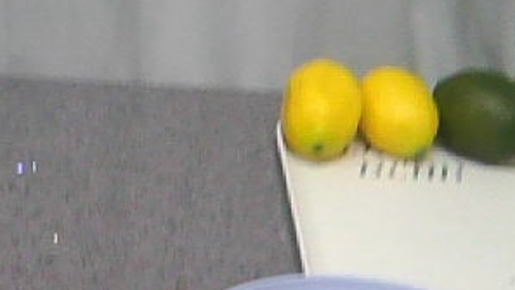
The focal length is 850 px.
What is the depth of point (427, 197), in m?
0.624
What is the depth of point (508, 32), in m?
0.735
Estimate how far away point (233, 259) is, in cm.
55.5
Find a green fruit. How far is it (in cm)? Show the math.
Pixel: (489, 113)
Edge pixels: (486, 70), (486, 160)
Span in the image = 160 - 70 = 90 px
Physical span ~ 7.0 cm
Depth = focal length * physical span / span in the image = 850 * 7.0 / 90 = 66.1 cm
